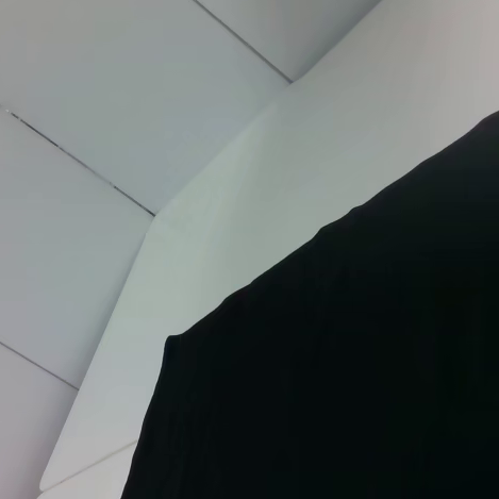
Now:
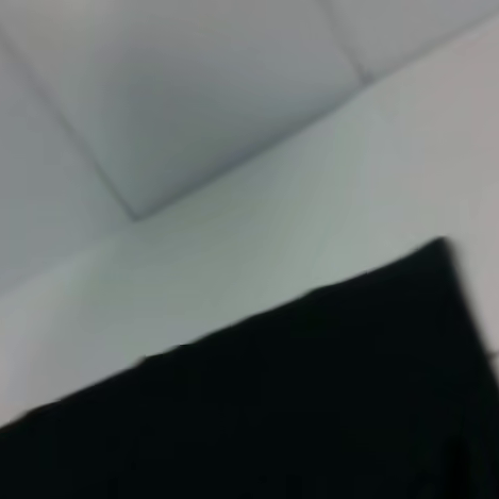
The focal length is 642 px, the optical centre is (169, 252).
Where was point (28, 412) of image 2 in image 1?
[228, 298]
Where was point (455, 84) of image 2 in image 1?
out of view
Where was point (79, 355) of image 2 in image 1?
[259, 240]
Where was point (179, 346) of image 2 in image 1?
[352, 214]
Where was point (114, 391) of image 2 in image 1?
[299, 267]
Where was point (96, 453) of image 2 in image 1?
[296, 325]
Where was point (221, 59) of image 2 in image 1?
out of view
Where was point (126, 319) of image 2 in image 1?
[295, 197]
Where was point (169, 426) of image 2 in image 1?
[357, 291]
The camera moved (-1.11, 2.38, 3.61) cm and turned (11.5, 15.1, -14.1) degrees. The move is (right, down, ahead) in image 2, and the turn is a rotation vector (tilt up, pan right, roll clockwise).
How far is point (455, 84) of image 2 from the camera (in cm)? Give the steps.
Same point in image 1: out of view, so can't triangulate
Depth: about 68.5 cm
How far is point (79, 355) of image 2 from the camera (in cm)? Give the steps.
Same point in image 1: (259, 240)
Lens distortion: small
Corrected for the turn = (259, 240) rotated by (-11.5, -15.1, 14.1) degrees = (74, 371)
Shift in y = 371 - 355 = 16 px
Pixels from centre = 371 - 252 = 119 px
Depth = (focal length * move down - pixels from centre * move ahead) / shift = (642 * 2.38 - 119 * 3.61) / 16 = (1527.96 - 429.59) / 16 = 1098.37 / 16 = 68.6 cm
